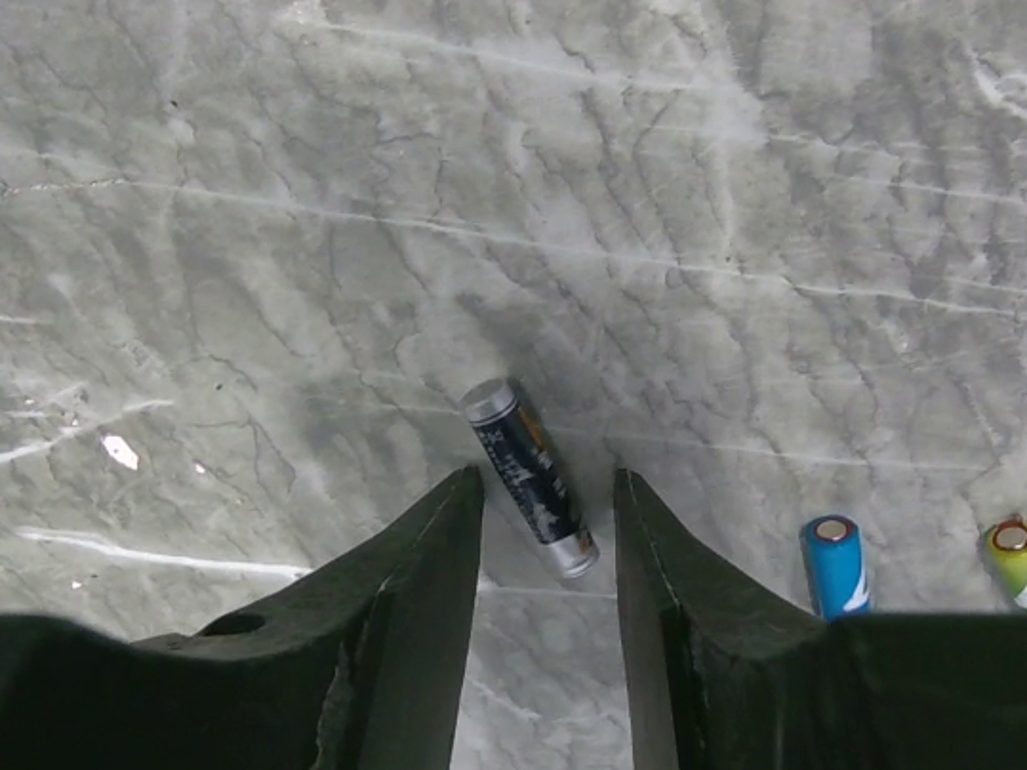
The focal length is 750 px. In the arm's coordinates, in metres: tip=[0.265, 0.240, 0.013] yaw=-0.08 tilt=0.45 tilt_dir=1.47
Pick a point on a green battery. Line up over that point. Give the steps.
Green battery: at (1020, 553)
Where the gripper would land: (543, 491)
Error right in the picture ≈ 0.095 m
Error up in the picture ≈ -0.011 m
Picture right, in the arm's axes = (cos(yaw), sin(yaw)) = (cos(-0.08), sin(-0.08)) = (0.997, -0.080)
Picture up, in the arm's axes = (-sin(yaw), cos(yaw)) = (0.080, 0.997)
Move = error right × picture right + error up × picture up = 0.095 × (0.997, -0.080) + (-0.011) × (0.080, 0.997) = (0.094, -0.019) m
Goal = tip + move = (0.265, 0.240) + (0.094, -0.019) = (0.359, 0.221) m
Length of the move = √(0.094² + (-0.019)²) = 0.096 m
Lined up to begin with (within 0.02 m)? 0.096 ≥ 0.02, so no
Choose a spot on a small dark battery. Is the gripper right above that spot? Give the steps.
Small dark battery: at (507, 429)
Where the gripper would land: (543, 491)
Error right in the picture ≈ -0.006 m
Error up in the picture ≈ 0.017 m
Picture right, in the arm's axes = (cos(yaw), sin(yaw)) = (cos(-0.08), sin(-0.08)) = (0.997, -0.080)
Picture up, in the arm's axes = (-sin(yaw), cos(yaw)) = (0.080, 0.997)
Move = error right × picture right + error up × picture up = -0.006 × (0.997, -0.080) + 0.017 × (0.080, 0.997) = (-0.005, 0.017) m
Goal = tip + move = (0.265, 0.240) + (-0.005, 0.017) = (0.260, 0.257) m
Length of the move = √((-0.005)² + 0.017²) = 0.018 m
Lined up (within 0.02 m)? 0.018 < 0.02, so yes
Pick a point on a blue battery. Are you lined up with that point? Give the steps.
Blue battery: at (829, 536)
Where the gripper would land: (543, 491)
Error right in the picture ≈ 0.057 m
Error up in the picture ≈ -0.008 m
Picture right, in the arm's axes = (cos(yaw), sin(yaw)) = (cos(-0.08), sin(-0.08)) = (0.997, -0.080)
Picture up, in the arm's axes = (-sin(yaw), cos(yaw)) = (0.080, 0.997)
Move = error right × picture right + error up × picture up = 0.057 × (0.997, -0.080) + (-0.008) × (0.080, 0.997) = (0.056, -0.013) m
Goal = tip + move = (0.265, 0.240) + (0.056, -0.013) = (0.321, 0.227) m
Length of the move = √(0.056² + (-0.013)²) = 0.057 m
Lined up (within 0.02 m)? 0.057 ≥ 0.02, so no
